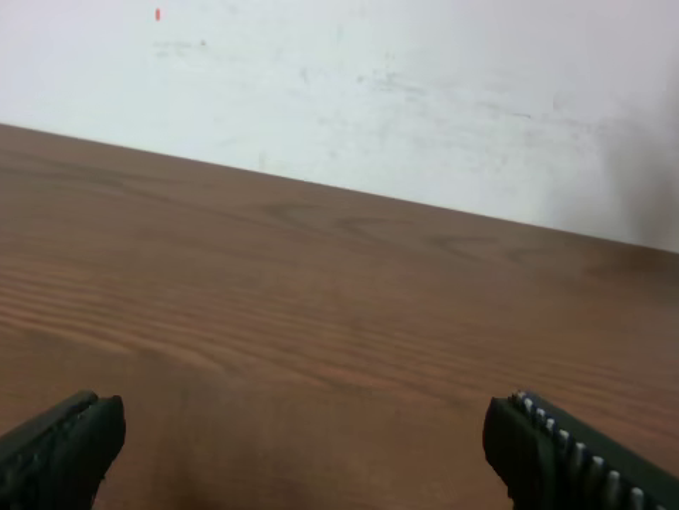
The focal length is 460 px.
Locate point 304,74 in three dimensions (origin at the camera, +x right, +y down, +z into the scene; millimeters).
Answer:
(-42, -214, 544)

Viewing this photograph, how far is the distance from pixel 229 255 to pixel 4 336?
0.629 feet

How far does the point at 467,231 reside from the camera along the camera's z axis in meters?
0.59

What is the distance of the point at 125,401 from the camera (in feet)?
0.90

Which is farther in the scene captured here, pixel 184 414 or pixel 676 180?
pixel 676 180

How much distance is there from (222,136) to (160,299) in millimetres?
291

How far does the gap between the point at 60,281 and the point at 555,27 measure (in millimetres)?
567

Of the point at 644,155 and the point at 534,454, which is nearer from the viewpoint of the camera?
the point at 534,454

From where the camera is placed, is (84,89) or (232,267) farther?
(84,89)

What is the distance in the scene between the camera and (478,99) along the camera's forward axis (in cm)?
56.6

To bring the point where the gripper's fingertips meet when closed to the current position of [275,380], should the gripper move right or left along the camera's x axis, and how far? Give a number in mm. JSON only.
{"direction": "left", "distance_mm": 37}

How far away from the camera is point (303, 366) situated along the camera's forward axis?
13.15 inches

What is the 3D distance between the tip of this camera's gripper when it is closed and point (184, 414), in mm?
211

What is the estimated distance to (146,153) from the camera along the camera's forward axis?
58.4cm

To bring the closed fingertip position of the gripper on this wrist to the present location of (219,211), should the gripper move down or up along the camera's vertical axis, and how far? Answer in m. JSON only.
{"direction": "up", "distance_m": 0.081}

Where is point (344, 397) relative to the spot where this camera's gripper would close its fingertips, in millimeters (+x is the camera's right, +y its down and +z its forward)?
(11, 65, 224)

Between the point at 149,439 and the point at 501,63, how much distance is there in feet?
1.74

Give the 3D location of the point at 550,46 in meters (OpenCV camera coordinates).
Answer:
(0.240, -0.238, 0.538)

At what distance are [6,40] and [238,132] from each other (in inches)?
11.41

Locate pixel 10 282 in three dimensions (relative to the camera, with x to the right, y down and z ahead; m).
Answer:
(-0.253, 0.021, 0.334)

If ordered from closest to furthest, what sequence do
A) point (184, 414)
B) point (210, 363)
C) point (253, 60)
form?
point (184, 414) < point (210, 363) < point (253, 60)

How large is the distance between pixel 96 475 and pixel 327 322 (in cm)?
30.1

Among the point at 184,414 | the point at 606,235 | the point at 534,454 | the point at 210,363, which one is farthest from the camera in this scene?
the point at 606,235

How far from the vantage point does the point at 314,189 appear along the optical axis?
1.976ft

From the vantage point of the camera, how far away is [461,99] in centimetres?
56.6

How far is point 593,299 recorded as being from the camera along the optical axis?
0.52 m

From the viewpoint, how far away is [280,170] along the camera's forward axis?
1.994ft
